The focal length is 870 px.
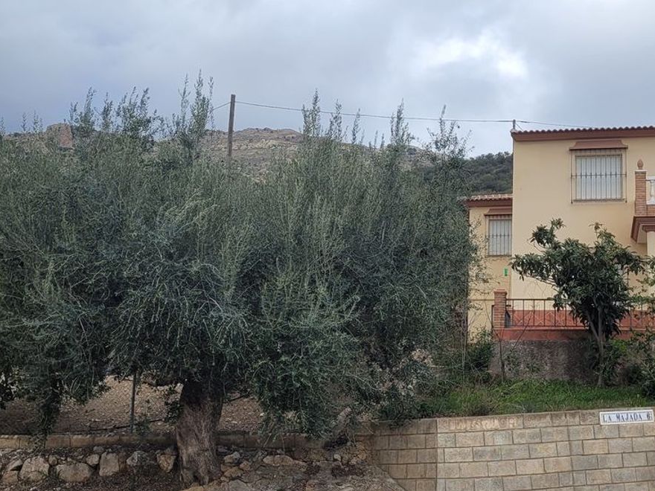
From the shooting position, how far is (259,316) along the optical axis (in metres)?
11.7

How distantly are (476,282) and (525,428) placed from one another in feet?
8.84

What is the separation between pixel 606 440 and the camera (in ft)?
44.0

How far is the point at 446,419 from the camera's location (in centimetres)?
1349

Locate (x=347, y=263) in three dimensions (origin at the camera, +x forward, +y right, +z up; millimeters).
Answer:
(12338, 282, -263)

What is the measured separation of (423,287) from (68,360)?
199 inches

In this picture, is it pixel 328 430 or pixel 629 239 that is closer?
pixel 328 430

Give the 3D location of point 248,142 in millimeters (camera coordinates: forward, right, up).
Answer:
(47958, -4340, 5642)

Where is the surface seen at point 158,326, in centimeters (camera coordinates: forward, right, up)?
(1141, -221, -107)

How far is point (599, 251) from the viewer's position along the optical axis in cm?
1717

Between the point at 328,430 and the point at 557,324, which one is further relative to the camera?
the point at 557,324

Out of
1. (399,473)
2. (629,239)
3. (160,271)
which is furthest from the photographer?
(629,239)

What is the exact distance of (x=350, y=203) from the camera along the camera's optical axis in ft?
40.8

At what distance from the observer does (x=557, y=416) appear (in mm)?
13394

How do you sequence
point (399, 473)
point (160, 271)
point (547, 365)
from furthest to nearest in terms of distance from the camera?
point (547, 365) > point (399, 473) > point (160, 271)

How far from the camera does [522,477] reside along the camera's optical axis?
13.1m

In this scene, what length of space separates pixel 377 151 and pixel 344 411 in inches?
169

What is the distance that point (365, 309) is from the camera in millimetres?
12492

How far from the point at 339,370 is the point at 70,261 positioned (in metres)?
3.81

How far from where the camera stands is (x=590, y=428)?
1344 centimetres

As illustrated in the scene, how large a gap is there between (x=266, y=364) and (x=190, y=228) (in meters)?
2.04

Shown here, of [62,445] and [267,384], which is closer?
[267,384]

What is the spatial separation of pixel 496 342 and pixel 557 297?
1716 mm
